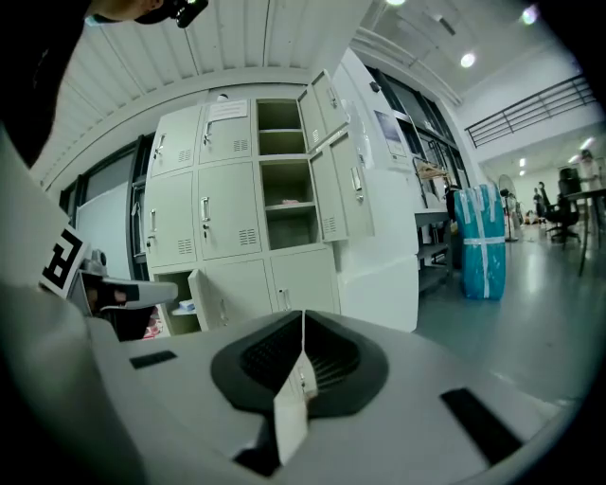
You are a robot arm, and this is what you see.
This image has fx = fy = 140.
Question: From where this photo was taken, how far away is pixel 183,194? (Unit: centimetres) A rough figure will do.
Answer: 53 cm, roughly.

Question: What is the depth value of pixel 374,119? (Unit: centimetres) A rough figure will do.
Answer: Pixel 374,119 sits about 133 cm away.

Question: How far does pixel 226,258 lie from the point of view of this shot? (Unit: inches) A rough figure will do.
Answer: Somewhere near 22 in.

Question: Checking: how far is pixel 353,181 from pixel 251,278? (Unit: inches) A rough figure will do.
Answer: Looks like 22 in.

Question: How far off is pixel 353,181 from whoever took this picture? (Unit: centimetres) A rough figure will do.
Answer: Roughly 49 cm.

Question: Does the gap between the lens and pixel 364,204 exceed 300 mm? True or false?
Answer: true

